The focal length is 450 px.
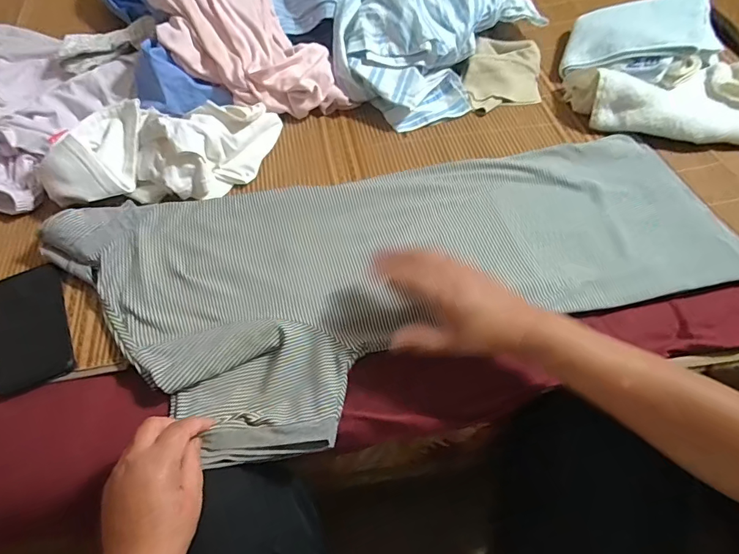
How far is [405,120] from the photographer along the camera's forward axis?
2.338 feet

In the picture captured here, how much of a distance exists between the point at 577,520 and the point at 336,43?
727 millimetres

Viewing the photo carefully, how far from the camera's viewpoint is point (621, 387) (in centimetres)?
39.7

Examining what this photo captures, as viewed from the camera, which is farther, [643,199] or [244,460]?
[643,199]

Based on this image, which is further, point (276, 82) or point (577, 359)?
point (276, 82)

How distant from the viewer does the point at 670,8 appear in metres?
0.76

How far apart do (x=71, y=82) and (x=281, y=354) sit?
59.8 centimetres

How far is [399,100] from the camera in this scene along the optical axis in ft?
2.24

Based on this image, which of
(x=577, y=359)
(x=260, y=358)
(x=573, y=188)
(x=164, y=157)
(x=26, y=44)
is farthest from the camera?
(x=26, y=44)

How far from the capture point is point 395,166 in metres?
0.67

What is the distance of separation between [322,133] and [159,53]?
0.26 m

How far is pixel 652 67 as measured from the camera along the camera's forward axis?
0.72 meters

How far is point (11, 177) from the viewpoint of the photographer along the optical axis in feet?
2.03

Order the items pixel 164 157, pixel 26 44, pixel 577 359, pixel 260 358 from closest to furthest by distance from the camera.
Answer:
1. pixel 577 359
2. pixel 260 358
3. pixel 164 157
4. pixel 26 44

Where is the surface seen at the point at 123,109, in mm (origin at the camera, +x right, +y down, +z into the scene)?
(-351, -238, 619)

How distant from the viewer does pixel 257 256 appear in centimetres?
54.9

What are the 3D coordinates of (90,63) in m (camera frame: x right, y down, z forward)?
(-0.480, -0.367, 0.744)

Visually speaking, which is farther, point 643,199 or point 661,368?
point 643,199

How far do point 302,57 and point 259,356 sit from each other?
1.540 ft

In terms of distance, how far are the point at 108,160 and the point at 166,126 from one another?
0.10 m

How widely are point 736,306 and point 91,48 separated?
1017 millimetres

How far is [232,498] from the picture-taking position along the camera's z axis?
410mm

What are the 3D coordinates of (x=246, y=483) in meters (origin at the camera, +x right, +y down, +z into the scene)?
(-0.119, 0.198, 0.426)
